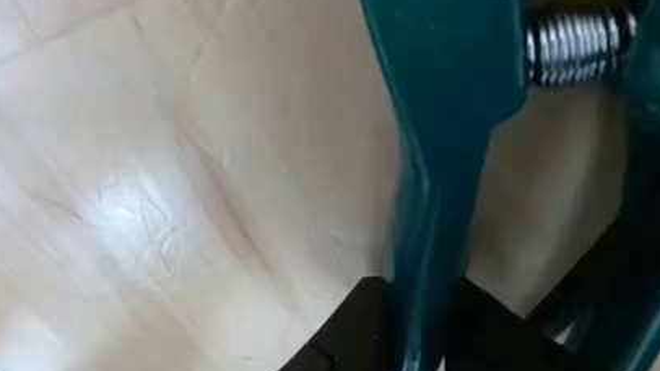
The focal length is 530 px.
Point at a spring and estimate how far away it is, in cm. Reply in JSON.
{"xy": [577, 41], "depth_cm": 6.5}
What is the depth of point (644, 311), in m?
0.093
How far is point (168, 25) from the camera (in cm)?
8.5
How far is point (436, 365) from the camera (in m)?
0.096
